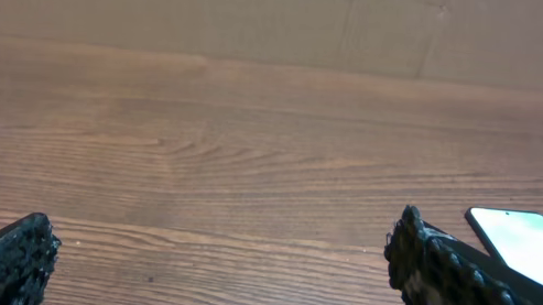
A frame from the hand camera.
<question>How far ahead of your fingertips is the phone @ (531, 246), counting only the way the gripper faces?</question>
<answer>15.2 centimeters</answer>
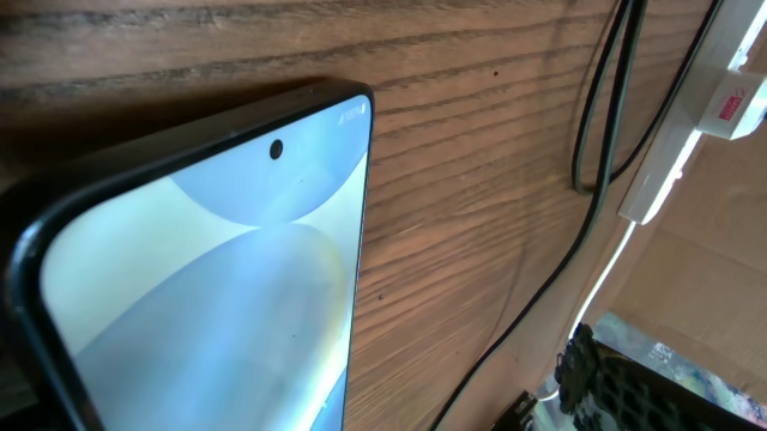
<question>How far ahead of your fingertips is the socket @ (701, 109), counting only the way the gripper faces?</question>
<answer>25.5 centimeters</answer>
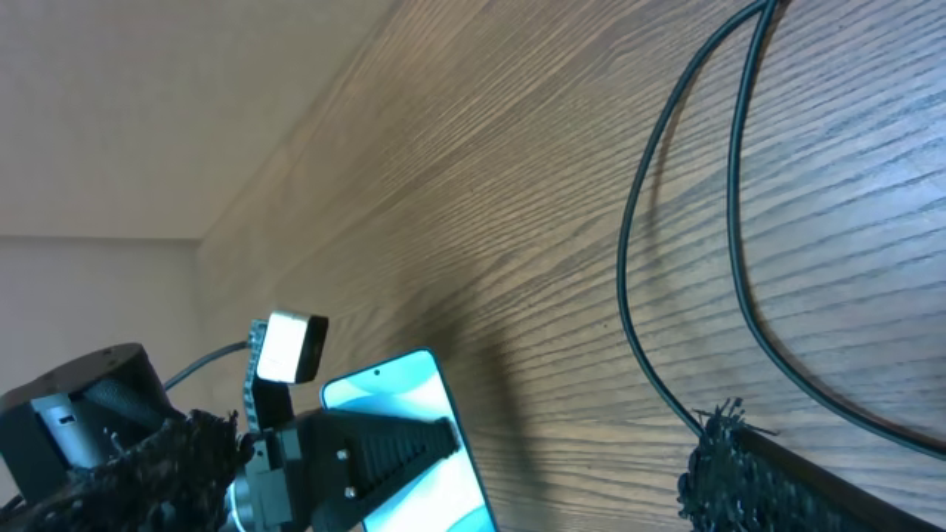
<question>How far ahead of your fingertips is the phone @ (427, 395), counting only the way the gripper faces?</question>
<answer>15.8 centimeters</answer>
